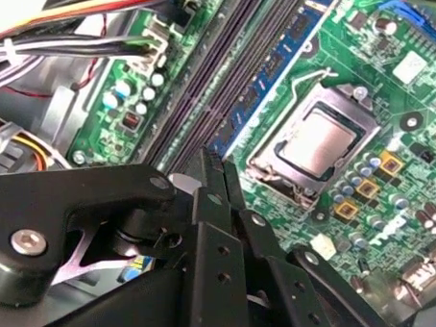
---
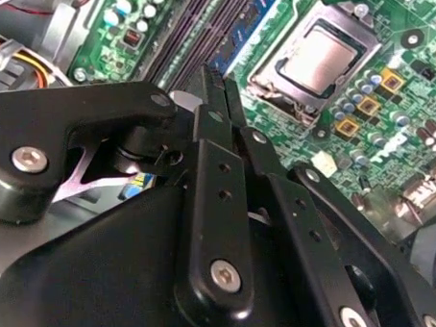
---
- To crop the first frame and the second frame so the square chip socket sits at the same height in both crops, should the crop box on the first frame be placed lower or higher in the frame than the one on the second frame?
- Lower.
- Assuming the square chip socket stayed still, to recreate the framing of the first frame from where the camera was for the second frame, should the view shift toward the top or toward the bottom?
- Toward the top.
